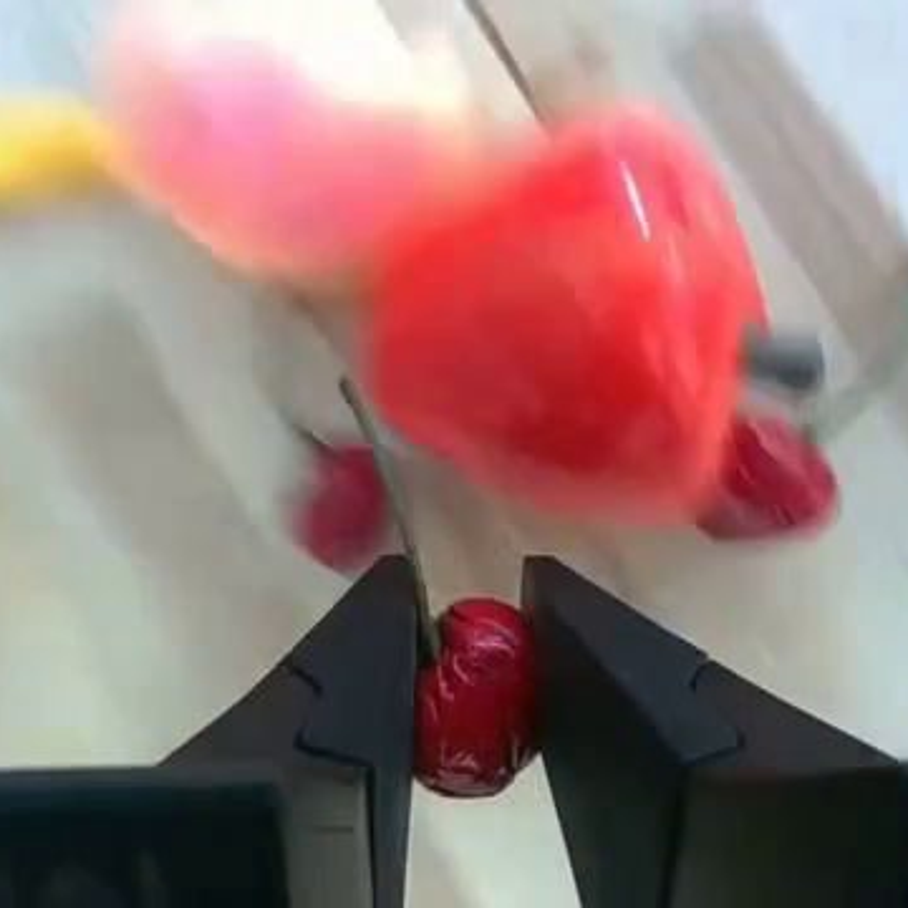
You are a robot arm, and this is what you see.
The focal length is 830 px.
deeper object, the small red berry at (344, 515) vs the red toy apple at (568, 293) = small red berry
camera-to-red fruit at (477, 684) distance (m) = 0.088
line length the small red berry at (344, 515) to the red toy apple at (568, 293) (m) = 0.059
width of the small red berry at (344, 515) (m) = 0.016
